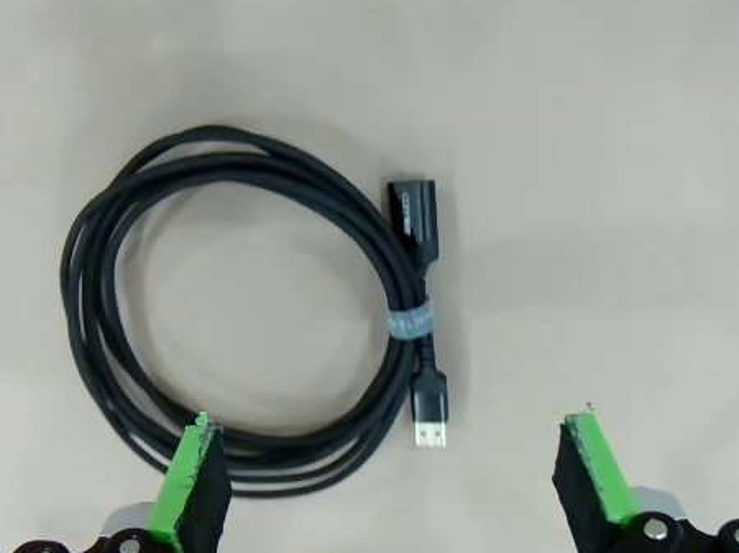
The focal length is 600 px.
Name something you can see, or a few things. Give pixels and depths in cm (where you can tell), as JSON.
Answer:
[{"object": "USB plug", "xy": [432, 424], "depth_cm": 23.6}, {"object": "cable", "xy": [76, 283]}]

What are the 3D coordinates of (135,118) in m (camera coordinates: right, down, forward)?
(-0.094, -0.063, 0.221)

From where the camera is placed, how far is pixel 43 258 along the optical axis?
239 mm

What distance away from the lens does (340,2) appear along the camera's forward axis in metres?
0.205

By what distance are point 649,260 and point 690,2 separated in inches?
4.22

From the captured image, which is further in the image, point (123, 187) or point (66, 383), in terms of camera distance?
point (66, 383)

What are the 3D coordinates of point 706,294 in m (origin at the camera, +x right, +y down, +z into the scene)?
(0.143, 0.008, 0.226)

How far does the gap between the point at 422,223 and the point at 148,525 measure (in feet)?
0.476

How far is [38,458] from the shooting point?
269 millimetres

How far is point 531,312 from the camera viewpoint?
0.232 m

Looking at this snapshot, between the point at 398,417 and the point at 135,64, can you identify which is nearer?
the point at 135,64

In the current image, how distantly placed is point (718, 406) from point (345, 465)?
0.173 metres

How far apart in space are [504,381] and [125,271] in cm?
16.6

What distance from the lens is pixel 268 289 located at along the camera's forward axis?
236mm

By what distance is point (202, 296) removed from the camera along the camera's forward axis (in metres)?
0.239

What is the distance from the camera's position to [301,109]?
0.710 ft

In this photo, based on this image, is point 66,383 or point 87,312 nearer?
point 87,312

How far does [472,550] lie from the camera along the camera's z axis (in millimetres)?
267
